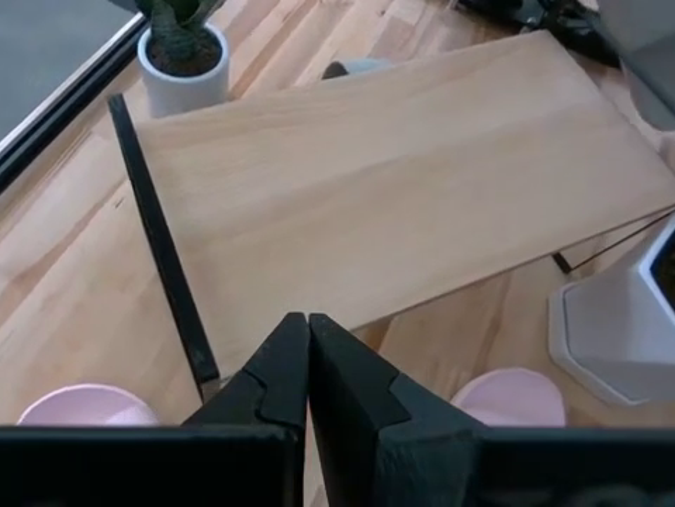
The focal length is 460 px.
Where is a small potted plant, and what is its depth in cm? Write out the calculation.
Pixel: (183, 48)
Edges: (138, 58), (228, 56)
Apparent size = sqrt((228 - 138)^2 + (58 - 56)^2) = 90 px
Actual size ≈ 9.1 cm
Depth = focal length * actual size / apparent size = 460 * 9.1 / 90 = 46.5 cm
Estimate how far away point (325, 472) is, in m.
0.09
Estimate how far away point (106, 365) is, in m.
0.40
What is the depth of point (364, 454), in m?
0.06
